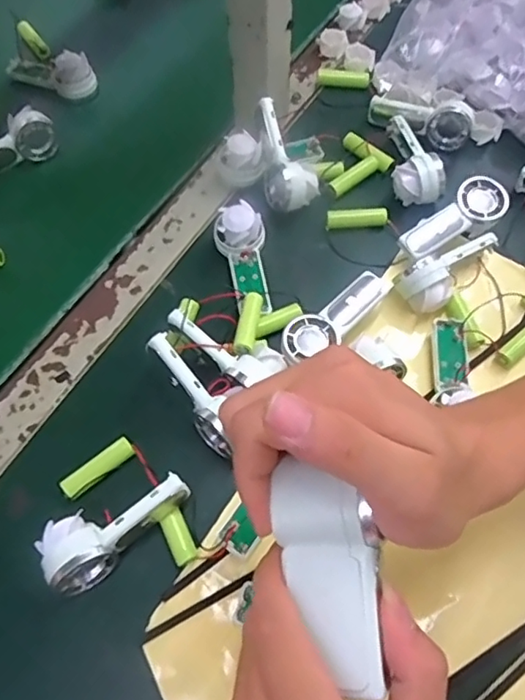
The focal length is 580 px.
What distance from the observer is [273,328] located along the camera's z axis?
1.392ft

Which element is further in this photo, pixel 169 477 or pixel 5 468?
pixel 5 468

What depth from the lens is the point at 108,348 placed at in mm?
438

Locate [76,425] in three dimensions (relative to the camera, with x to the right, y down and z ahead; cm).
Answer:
(-13.1, 5.4, 41.2)

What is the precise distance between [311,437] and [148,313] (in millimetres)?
276

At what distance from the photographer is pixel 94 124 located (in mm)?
593

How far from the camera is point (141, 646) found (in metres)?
0.344

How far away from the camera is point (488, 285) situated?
457mm

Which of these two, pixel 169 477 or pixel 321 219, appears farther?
pixel 321 219

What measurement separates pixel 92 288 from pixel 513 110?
0.397 meters

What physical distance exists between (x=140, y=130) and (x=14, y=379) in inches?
12.79

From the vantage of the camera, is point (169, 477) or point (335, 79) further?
point (335, 79)

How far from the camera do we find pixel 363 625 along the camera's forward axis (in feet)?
0.739

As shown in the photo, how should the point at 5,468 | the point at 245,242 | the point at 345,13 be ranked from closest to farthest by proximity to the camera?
the point at 5,468
the point at 245,242
the point at 345,13

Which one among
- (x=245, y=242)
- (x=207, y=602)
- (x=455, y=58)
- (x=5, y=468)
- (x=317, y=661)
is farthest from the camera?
(x=455, y=58)

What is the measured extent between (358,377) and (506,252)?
0.303 metres

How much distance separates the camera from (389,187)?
49.3 cm

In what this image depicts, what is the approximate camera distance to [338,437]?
0.663 ft

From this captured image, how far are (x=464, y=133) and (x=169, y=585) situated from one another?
1.420 ft

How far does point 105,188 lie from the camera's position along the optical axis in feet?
2.032

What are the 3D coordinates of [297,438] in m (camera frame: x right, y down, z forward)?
(0.012, 0.031, 0.199)

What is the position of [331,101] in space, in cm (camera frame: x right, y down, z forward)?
(6.5, -23.6, 54.4)

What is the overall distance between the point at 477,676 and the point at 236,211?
348 mm
